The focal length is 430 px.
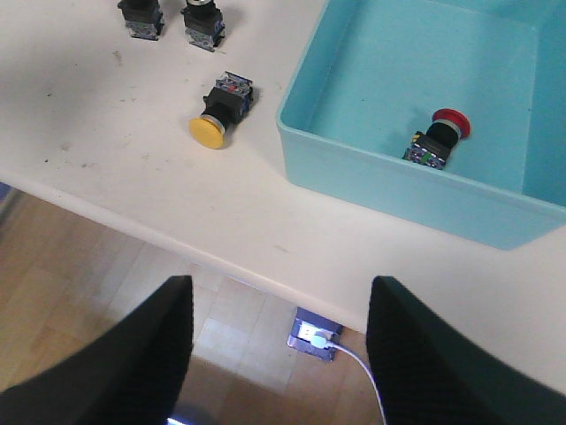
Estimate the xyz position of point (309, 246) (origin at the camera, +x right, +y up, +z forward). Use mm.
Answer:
(27, -41, 401)

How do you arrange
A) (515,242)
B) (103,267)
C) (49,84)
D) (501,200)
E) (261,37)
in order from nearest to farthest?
(501,200) < (515,242) < (49,84) < (261,37) < (103,267)

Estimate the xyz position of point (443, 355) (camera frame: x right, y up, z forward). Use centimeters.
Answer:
(2.9, -2.7, 7.7)

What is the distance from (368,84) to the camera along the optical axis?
0.48m

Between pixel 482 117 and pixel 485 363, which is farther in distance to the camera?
pixel 482 117

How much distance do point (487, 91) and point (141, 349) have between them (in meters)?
0.49

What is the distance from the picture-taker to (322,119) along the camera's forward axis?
45.9 cm

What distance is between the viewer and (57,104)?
1.478ft

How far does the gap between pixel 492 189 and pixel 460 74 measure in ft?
0.74

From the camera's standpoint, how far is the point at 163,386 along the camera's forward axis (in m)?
0.09

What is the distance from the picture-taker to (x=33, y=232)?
118.3 centimetres

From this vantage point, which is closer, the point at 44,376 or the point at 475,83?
the point at 44,376

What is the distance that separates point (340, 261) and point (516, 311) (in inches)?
6.13

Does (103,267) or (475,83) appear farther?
(103,267)

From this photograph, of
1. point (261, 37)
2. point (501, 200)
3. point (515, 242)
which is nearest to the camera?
point (501, 200)

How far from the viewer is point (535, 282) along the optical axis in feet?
1.28

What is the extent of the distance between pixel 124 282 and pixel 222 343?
11.85 inches

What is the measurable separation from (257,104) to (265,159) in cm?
7.1

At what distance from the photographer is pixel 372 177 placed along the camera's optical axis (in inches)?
14.06

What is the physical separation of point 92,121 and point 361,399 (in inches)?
35.76

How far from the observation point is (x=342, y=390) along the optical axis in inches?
41.67

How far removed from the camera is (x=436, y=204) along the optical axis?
36.2 centimetres

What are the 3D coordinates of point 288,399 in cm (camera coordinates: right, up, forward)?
(2.0, -47.0, 104.3)
